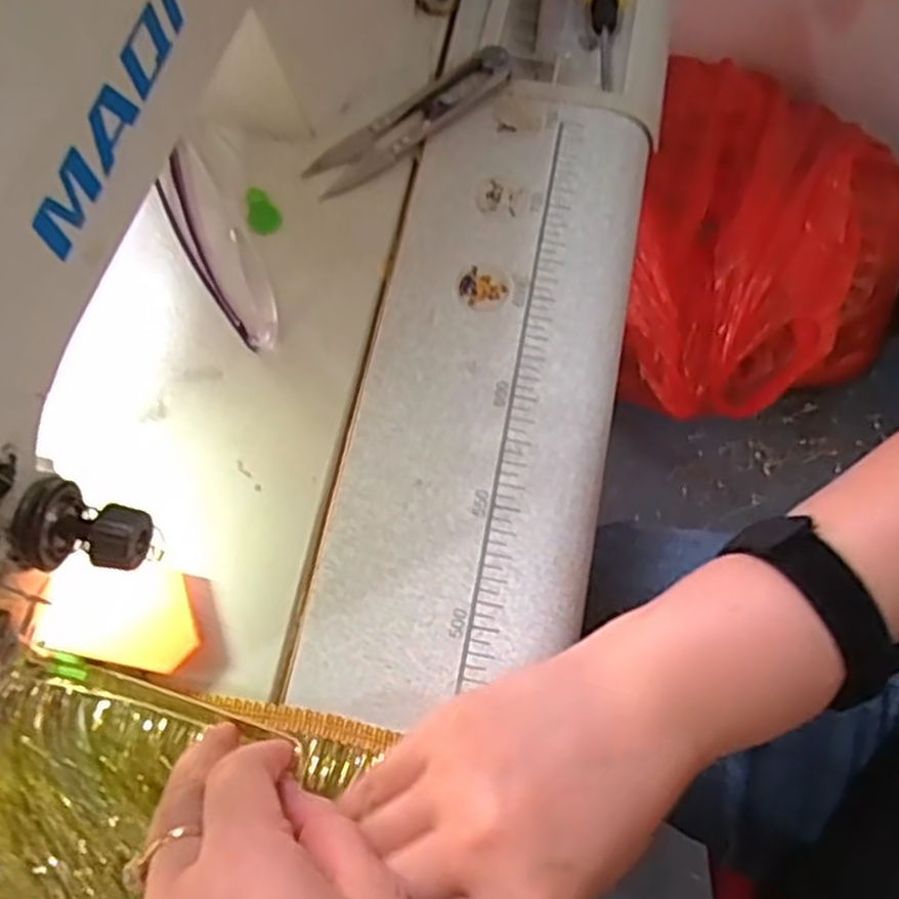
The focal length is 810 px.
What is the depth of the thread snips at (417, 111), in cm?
40.4
